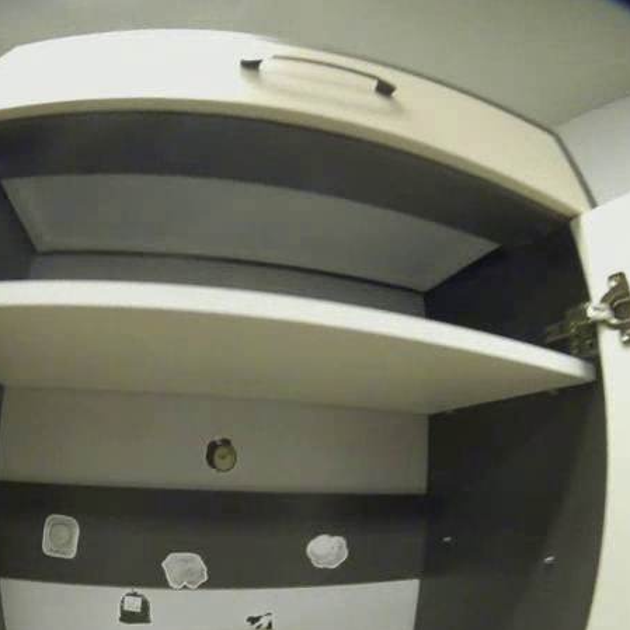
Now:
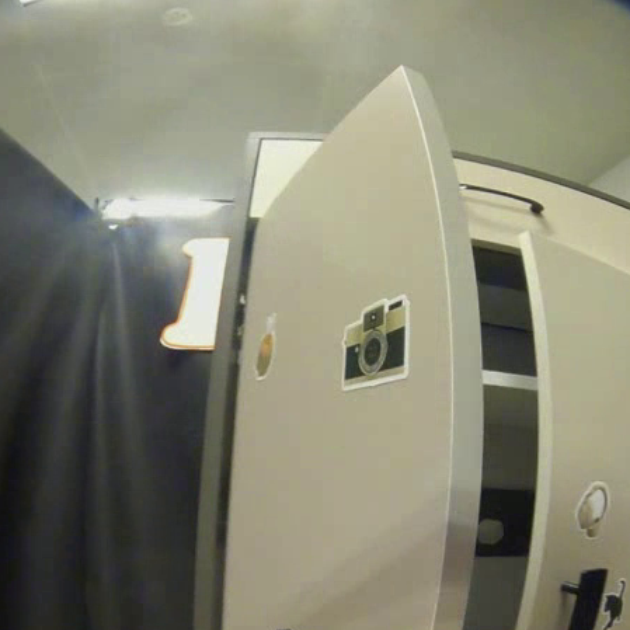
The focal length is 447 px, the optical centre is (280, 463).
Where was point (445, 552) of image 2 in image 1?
moved
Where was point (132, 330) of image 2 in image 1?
out of view
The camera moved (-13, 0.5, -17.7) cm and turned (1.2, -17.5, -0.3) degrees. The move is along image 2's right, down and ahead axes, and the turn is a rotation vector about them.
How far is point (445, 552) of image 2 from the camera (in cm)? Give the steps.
In image 1: it moved, so can't triangulate
Depth ≈ 12.6 cm
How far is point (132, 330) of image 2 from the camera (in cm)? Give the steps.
In image 1: out of view, so can't triangulate
Depth ≈ 90.0 cm
